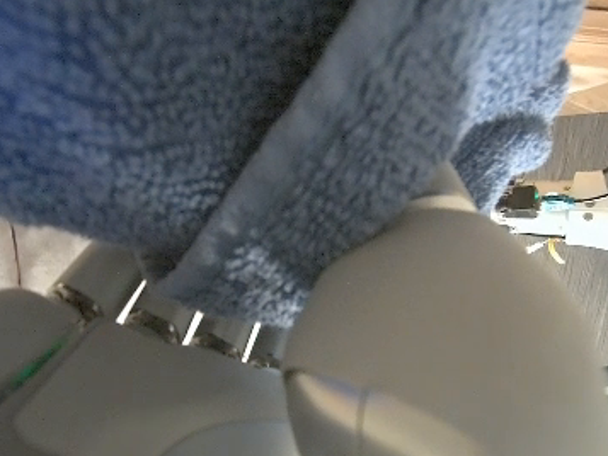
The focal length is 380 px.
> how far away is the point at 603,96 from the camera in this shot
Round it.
Approximately 27 in.
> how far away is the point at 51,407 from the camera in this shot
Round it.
Approximately 2 in.
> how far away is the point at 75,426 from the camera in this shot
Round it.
Approximately 2 in.
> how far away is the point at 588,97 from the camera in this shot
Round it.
Approximately 28 in.
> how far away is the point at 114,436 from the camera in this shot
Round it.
Approximately 2 in.
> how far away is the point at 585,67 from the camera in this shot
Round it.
Approximately 16 in.
